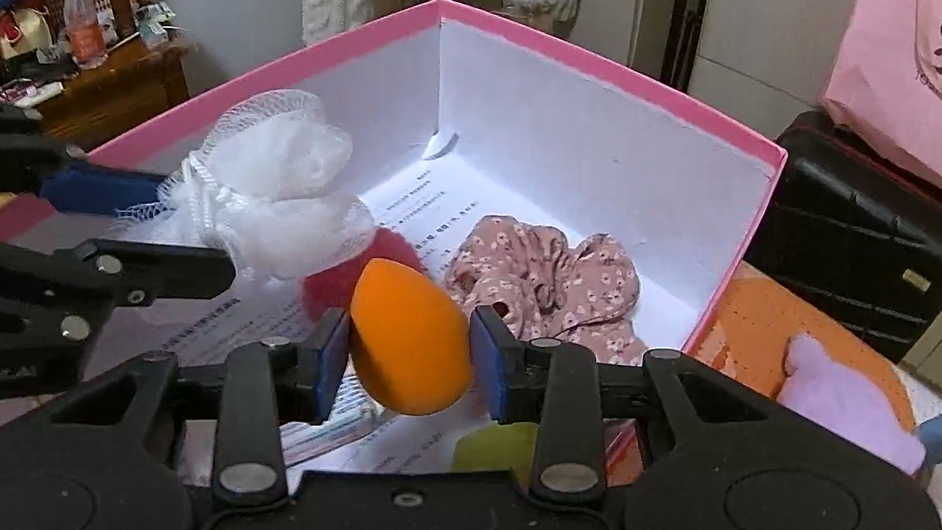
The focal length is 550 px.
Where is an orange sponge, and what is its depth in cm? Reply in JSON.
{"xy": [410, 336], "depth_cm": 13.4}
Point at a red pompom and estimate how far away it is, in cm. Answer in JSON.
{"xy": [325, 290], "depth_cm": 23.1}
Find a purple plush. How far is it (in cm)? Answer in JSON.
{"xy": [827, 392], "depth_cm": 18.0}
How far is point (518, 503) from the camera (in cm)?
5.3
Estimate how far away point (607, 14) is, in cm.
103.6
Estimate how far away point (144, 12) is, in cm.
100.7
